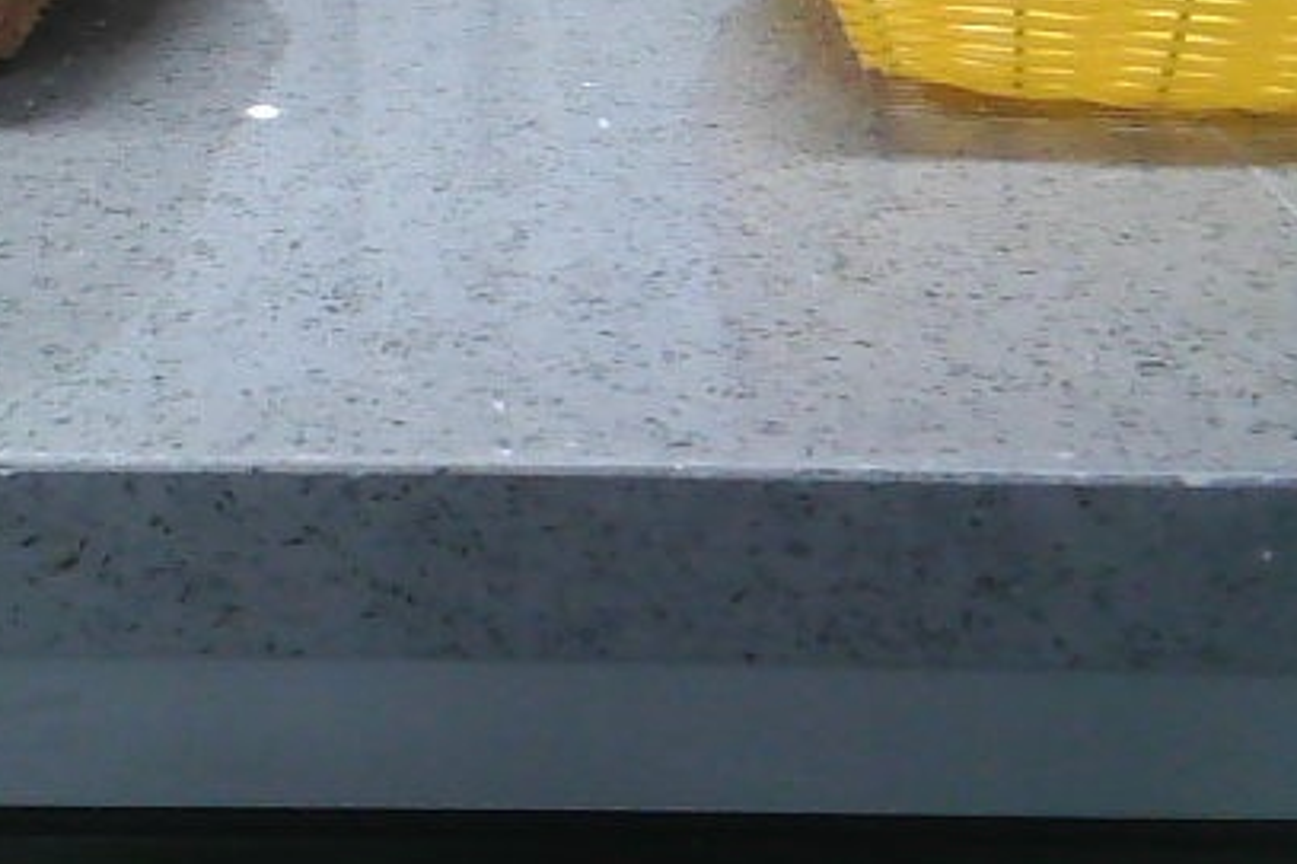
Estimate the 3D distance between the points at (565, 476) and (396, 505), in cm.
2.8
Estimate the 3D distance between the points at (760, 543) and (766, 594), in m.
0.010
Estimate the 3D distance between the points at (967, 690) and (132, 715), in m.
0.157
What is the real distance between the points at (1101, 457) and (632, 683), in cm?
9.6
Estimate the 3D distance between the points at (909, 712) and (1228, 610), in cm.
6.3
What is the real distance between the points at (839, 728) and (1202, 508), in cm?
8.2
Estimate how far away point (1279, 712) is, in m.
0.293
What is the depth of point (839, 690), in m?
0.293
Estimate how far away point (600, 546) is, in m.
0.256
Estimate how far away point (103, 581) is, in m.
0.261
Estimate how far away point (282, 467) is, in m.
0.253
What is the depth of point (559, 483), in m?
0.252
